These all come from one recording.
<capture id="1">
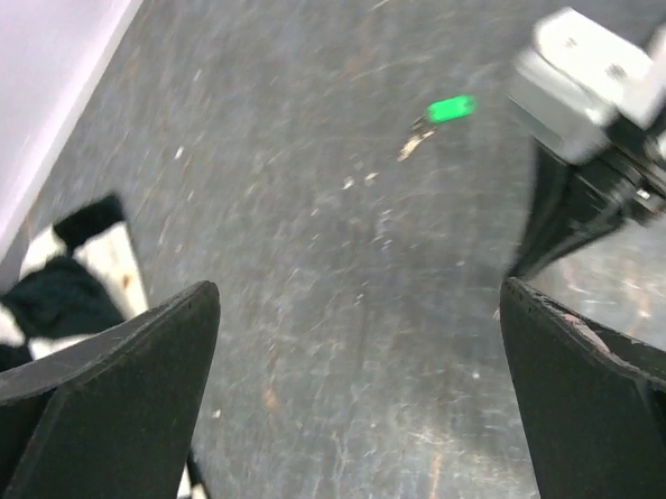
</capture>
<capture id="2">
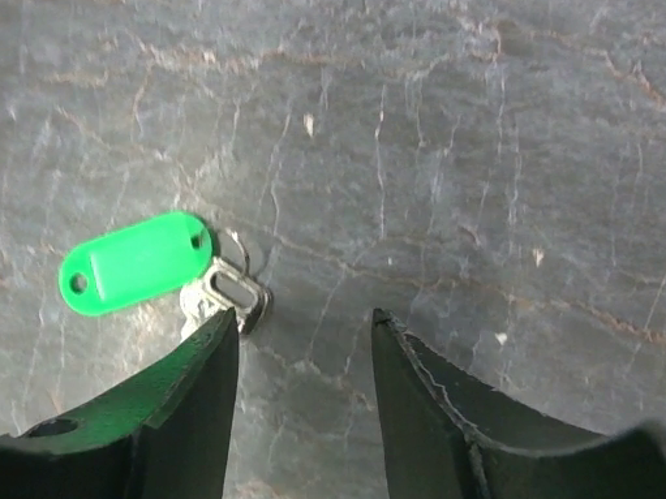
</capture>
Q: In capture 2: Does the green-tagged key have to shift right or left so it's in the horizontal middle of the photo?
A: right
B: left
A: A
